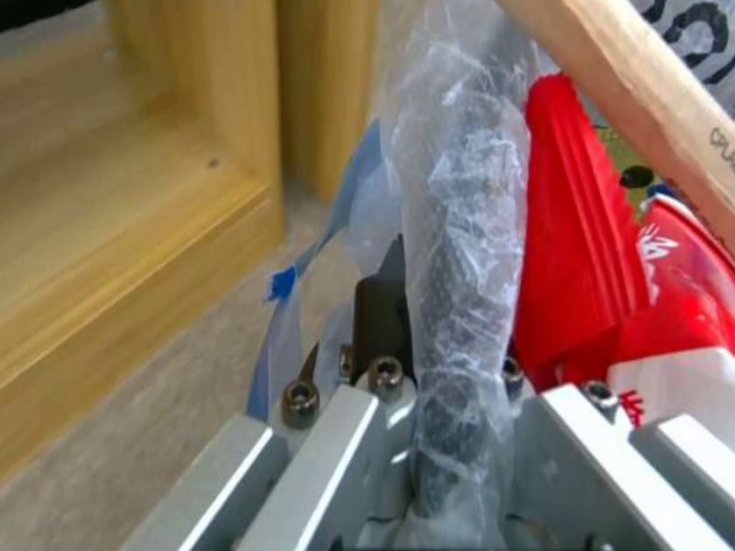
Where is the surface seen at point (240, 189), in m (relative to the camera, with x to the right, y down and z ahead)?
(-0.156, -0.080, 0.538)

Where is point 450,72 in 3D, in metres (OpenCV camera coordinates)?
(0.022, -0.041, 0.114)

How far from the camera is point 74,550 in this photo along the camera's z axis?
0.409m

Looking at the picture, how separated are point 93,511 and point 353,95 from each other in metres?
0.448

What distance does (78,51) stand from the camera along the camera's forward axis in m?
0.640

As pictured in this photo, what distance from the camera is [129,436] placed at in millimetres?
466

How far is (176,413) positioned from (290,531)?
47.1 cm

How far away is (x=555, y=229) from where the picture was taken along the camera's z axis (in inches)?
4.39

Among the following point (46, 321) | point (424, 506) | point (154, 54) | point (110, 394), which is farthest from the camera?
point (154, 54)

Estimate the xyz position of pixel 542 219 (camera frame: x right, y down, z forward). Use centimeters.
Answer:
(4.7, -1.1, 11.4)

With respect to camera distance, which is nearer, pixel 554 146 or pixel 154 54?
pixel 554 146

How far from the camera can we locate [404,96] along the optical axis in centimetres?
12.2

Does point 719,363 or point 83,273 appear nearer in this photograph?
point 719,363

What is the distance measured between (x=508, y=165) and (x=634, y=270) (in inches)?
1.44

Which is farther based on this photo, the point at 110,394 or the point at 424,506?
the point at 110,394

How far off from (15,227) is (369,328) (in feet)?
1.699

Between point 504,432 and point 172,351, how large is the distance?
50.2 cm

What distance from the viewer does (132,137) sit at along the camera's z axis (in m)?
0.562

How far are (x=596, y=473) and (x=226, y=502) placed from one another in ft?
0.211

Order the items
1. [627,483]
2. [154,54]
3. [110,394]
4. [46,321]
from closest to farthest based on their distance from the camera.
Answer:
[627,483]
[46,321]
[110,394]
[154,54]

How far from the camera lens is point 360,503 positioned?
8.5 cm

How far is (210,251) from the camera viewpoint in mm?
516

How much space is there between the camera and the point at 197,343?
0.531 meters
